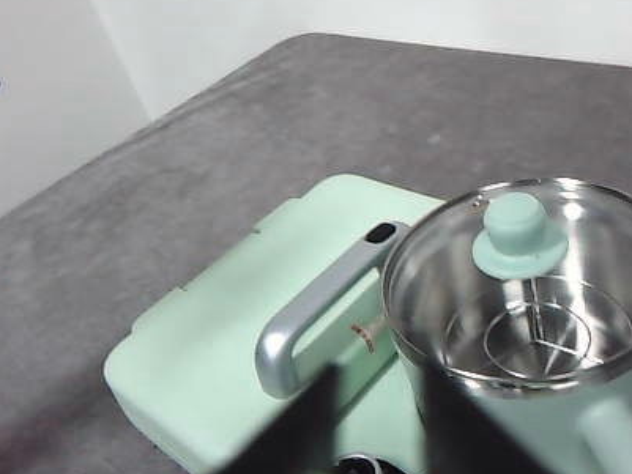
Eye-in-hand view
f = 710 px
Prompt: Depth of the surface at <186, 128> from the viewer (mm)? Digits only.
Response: 972

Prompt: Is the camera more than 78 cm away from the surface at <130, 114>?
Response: Yes.

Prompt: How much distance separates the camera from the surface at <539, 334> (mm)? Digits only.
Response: 384

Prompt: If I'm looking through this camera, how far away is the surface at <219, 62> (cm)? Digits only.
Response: 137.3

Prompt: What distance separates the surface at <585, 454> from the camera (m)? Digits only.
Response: 0.341

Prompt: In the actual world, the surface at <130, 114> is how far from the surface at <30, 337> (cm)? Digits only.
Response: 106.6

